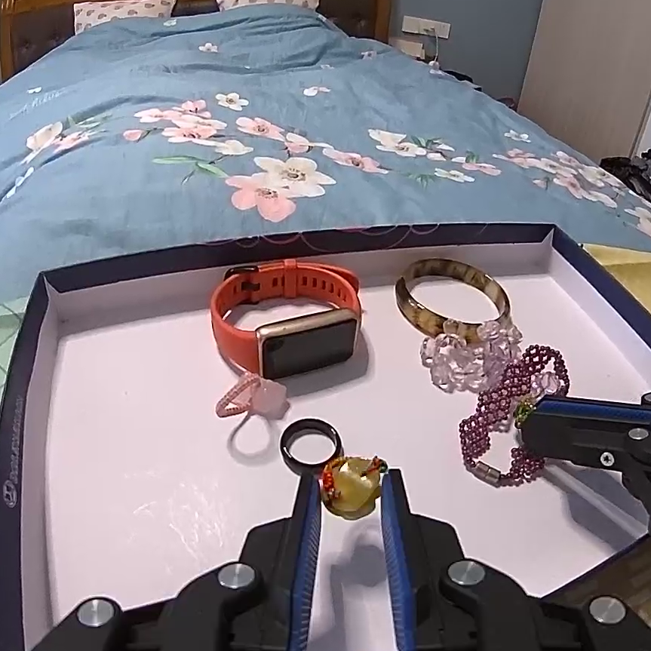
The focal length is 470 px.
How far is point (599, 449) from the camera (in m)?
0.139
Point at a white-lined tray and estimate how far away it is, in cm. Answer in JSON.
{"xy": [118, 484], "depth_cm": 14.8}
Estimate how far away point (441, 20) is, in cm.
182.4
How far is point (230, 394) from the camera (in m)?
0.174
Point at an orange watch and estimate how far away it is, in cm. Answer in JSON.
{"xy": [292, 326], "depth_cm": 17.8}
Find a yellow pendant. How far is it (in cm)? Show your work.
Position in the image: (352, 484)
Endpoints: (351, 520), (355, 457)
Apparent span = √((355 - 351)² + (520 - 457)²) = 63 px
Actual span ≈ 1.8 cm
Distance from the camera = focal length × actual span / apparent span = 470 × 1.8 / 63 = 13.4 cm
